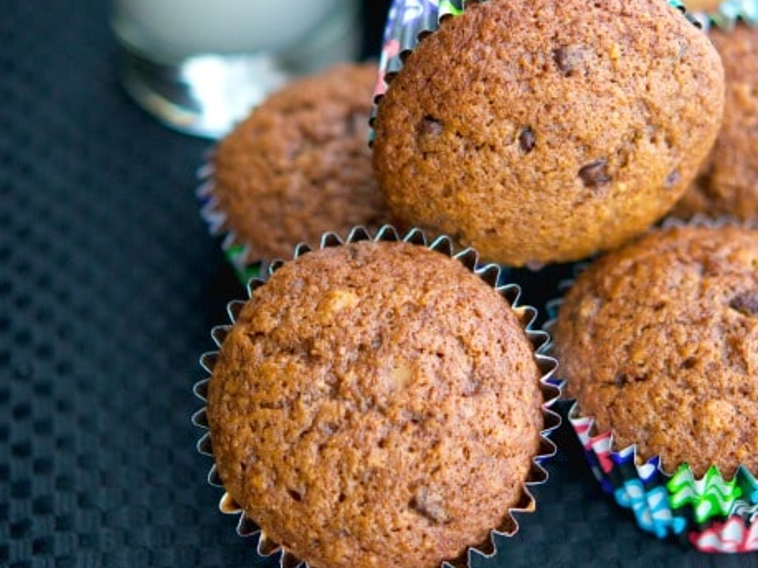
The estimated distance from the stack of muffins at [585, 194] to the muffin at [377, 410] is 0.060 m.
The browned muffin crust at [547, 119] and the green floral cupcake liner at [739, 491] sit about 0.081 m from each other.
